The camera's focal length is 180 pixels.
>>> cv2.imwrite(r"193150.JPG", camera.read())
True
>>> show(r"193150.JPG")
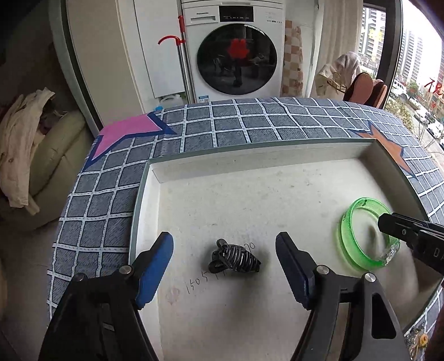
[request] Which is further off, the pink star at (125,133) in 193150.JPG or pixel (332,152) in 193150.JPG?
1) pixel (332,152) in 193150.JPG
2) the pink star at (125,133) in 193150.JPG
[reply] 2)
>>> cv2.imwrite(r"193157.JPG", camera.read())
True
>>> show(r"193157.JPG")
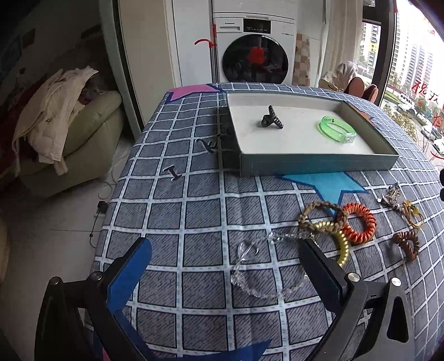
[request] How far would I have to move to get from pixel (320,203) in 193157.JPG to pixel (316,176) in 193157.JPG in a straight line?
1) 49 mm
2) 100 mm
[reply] 1)
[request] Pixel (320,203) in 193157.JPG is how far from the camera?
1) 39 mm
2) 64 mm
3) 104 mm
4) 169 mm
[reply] 4)
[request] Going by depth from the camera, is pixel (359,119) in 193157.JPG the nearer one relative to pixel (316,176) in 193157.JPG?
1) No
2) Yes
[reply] 1)
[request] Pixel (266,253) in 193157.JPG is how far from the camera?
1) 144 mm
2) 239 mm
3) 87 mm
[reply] 1)
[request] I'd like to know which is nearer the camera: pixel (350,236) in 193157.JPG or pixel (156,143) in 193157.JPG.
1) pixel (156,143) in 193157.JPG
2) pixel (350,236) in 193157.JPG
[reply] 2)
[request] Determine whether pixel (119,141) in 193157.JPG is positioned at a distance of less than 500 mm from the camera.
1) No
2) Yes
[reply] 1)
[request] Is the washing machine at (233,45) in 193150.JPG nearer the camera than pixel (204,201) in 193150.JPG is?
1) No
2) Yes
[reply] 1)
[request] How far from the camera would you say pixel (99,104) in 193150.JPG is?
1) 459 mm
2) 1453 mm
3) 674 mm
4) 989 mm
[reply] 3)
